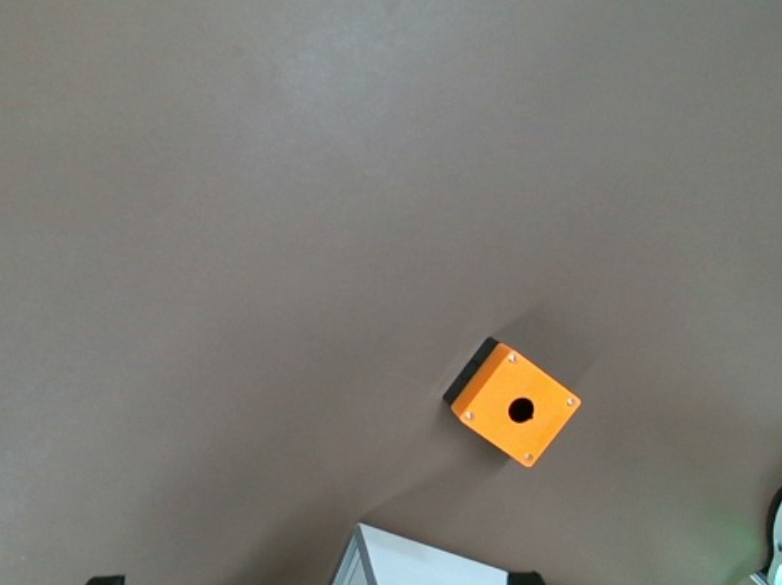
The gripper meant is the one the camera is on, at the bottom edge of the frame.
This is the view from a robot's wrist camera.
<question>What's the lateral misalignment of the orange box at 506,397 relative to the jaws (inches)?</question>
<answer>Estimate: 5.2 in right.</answer>
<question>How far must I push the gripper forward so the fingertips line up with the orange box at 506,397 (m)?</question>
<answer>Something like 0.356 m.</answer>
